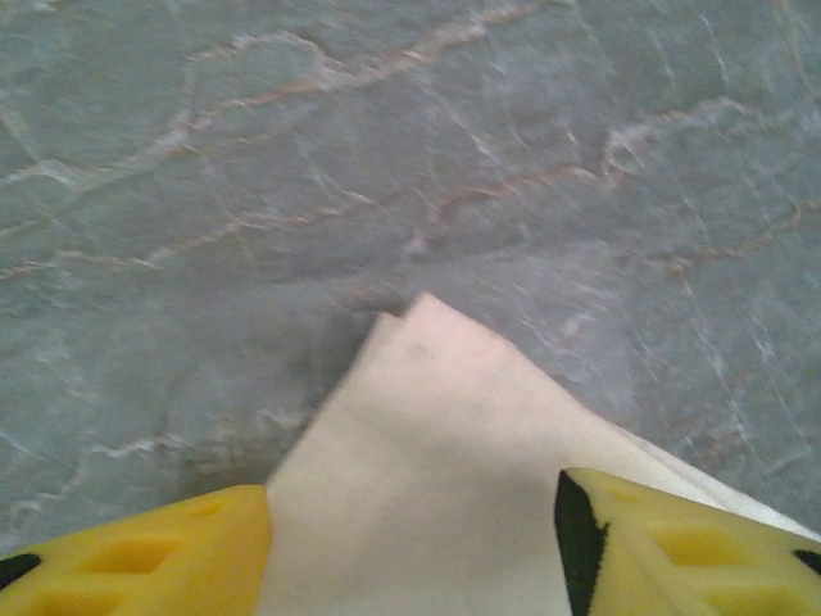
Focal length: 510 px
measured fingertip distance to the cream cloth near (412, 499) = 1 cm.
